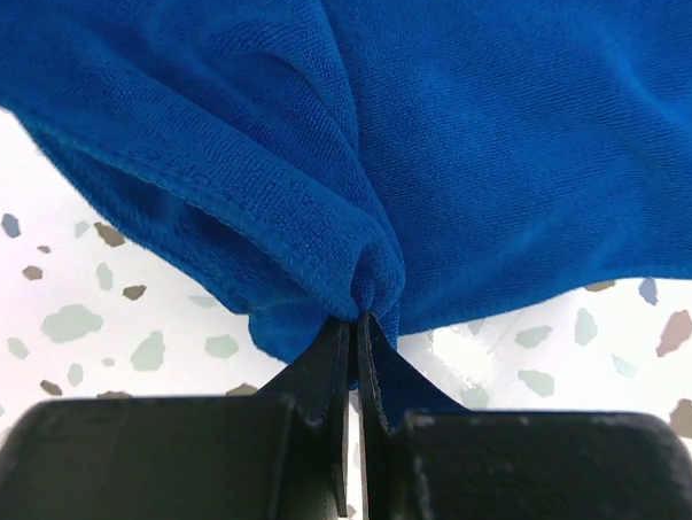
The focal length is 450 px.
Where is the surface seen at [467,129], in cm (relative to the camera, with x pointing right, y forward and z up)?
(4.1, 15.0, 4.4)

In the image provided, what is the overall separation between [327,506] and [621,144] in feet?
0.471

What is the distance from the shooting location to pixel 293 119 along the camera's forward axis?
5.56 inches

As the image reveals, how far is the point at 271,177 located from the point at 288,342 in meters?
0.063

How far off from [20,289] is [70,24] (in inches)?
4.51

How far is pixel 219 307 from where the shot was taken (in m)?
0.187

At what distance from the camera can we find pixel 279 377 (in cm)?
9.0

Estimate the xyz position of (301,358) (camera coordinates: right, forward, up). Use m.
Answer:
(-0.010, 0.100, -0.022)

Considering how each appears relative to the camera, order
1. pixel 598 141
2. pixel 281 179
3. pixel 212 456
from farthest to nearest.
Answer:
1. pixel 598 141
2. pixel 281 179
3. pixel 212 456

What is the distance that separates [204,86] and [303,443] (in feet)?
0.417

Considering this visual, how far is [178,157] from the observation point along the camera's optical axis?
120 millimetres

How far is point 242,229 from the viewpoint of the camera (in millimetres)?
119

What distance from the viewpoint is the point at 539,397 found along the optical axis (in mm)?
184

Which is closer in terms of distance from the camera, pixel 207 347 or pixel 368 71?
pixel 368 71

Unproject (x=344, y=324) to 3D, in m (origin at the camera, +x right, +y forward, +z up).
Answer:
(0.000, 0.127, -0.018)

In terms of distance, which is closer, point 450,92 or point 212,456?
point 212,456

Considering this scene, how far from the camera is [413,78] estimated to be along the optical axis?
14.8cm

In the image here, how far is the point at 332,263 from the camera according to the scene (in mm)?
121

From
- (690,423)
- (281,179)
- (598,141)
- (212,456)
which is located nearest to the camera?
(212,456)

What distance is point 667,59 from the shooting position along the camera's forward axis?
14.0 cm

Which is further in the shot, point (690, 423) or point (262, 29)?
point (690, 423)

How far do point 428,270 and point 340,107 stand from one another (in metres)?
0.063

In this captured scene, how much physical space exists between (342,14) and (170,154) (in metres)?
0.073
